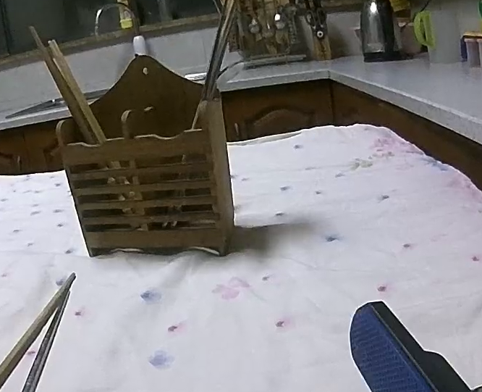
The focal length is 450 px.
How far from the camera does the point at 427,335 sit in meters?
0.257

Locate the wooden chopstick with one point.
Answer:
(1, 375)

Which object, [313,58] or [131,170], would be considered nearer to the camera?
[131,170]

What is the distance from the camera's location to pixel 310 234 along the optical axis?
0.415 meters

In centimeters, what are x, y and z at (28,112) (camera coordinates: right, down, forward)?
(-78.6, -30.9, 150.1)

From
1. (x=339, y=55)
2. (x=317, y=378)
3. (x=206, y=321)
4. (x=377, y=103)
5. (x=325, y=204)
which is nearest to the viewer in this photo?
(x=317, y=378)

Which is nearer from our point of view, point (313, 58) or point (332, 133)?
point (332, 133)

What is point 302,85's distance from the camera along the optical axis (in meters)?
1.423

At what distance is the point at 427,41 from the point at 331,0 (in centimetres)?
79.2

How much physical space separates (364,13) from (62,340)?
4.786ft

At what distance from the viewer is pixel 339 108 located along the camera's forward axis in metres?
1.362

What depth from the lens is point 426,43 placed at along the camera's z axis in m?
1.240

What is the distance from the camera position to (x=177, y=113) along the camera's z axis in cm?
42.3

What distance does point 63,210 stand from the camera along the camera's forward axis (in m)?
0.561

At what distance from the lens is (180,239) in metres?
0.409

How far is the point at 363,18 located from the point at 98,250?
1334mm

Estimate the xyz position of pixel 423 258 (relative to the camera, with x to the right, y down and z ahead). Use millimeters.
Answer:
(151, 51, 342)

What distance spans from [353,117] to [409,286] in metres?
0.961

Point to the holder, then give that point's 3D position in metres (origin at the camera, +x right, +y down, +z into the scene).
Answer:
(148, 195), at (-0.083, 0.000, 0.399)
